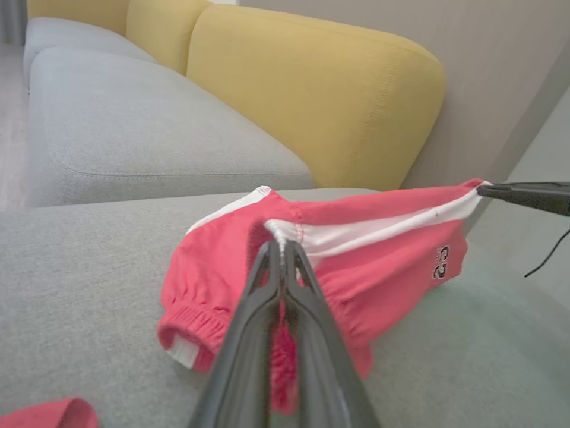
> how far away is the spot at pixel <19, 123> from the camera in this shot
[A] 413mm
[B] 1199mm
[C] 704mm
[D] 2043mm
B
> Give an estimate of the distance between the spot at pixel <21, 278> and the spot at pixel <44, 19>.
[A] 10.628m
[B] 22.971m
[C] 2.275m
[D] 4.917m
C
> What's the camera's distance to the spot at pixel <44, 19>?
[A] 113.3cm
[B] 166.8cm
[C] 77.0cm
B
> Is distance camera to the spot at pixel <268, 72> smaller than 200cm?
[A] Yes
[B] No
A
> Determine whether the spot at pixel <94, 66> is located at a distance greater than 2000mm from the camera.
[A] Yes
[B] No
B
